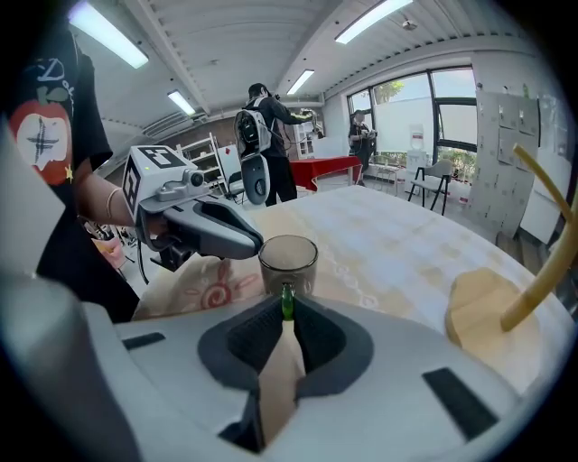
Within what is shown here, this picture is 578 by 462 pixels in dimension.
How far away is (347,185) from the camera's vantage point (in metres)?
1.583

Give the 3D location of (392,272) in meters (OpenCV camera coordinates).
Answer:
(0.127, 0.053, 0.137)

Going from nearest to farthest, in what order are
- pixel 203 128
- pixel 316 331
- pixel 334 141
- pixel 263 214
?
1. pixel 316 331
2. pixel 263 214
3. pixel 334 141
4. pixel 203 128

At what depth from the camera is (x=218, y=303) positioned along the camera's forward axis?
143 millimetres

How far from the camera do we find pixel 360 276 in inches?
5.70

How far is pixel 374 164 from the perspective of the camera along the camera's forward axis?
124.22 inches

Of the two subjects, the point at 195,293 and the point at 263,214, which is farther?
the point at 263,214

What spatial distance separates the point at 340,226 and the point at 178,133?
5.293 meters

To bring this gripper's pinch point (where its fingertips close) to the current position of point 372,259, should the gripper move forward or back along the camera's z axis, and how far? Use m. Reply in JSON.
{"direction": "forward", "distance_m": 0.056}

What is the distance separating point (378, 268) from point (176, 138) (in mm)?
5391

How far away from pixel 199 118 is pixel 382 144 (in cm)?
505.2

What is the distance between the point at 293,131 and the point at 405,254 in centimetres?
481.8

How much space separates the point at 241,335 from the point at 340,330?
62 mm

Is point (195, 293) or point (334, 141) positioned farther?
point (334, 141)

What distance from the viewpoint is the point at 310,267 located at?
116 millimetres

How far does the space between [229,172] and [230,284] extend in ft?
13.599

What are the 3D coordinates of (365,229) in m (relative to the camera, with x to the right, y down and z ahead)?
(0.136, 0.002, 0.220)

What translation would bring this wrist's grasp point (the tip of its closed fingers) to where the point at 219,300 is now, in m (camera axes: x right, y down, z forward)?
(-0.078, 0.036, 0.041)

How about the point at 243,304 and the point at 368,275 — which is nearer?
the point at 243,304

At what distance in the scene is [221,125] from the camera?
3.277 metres

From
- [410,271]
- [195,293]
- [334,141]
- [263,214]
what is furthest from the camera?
[334,141]

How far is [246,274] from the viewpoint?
180 millimetres

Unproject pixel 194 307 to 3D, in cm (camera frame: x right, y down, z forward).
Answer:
(-11.8, 10.1, 13.9)

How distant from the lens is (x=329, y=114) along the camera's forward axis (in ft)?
11.934

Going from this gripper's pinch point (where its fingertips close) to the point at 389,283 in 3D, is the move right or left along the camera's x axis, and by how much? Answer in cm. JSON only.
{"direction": "right", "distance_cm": 12.1}

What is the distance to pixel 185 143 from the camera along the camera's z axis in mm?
3202

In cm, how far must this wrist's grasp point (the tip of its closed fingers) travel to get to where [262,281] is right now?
6.6
